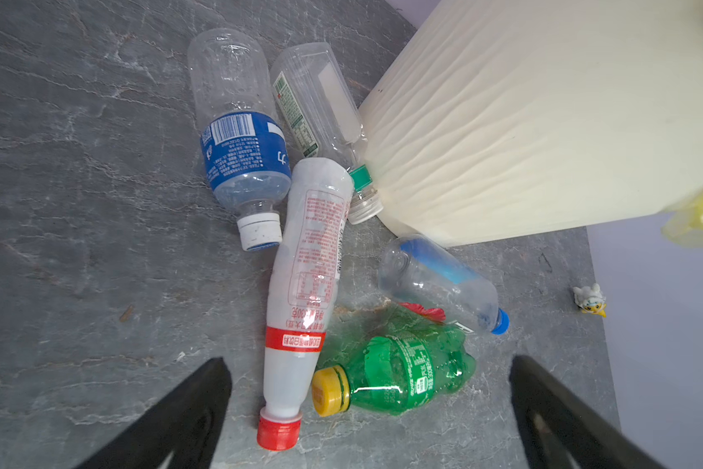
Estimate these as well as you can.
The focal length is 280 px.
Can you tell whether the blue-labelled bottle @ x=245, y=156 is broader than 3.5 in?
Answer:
no
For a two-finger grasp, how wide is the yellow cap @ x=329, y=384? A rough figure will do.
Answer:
1 in
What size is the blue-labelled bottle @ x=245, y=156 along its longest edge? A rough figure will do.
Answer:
6 in
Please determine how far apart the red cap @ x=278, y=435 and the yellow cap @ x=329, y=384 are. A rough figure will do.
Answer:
2 in
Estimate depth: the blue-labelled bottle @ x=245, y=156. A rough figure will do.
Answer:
8 in
